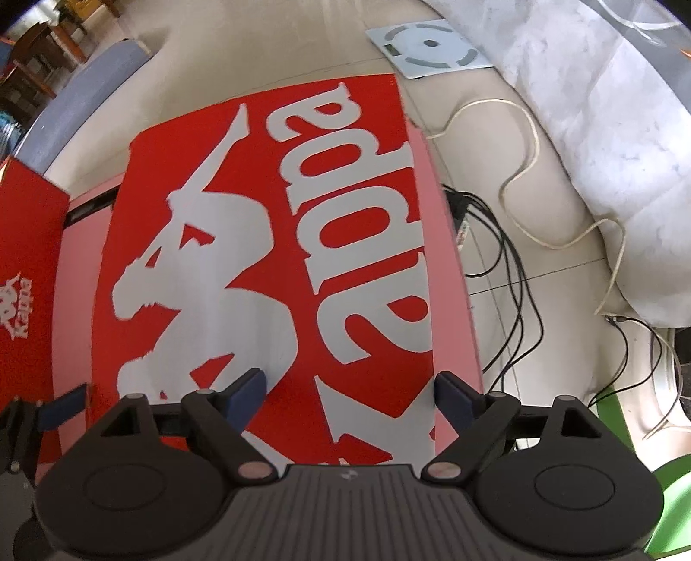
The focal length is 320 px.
I need to know which is nearer the camera, the surface at (435,386) or the surface at (386,213).
The surface at (435,386) is nearer the lens.
If I'm looking through this camera, how far away is the surface at (112,91)?
I'd say 753 mm.
Which of these is closer to the viewer: the surface at (556,306) or the surface at (355,350)?
The surface at (355,350), I think.
From the camera, how far is the surface at (379,291)?
Close to 160 mm.
From the camera, how far is the surface at (406,33)?
Depth: 613 mm.
I want to know how far the surface at (355,350) is from the surface at (406,33).
They're about 861 mm apart.
How far does the surface at (386,213) sit from the surface at (435,386)?
They're about 93 mm apart.
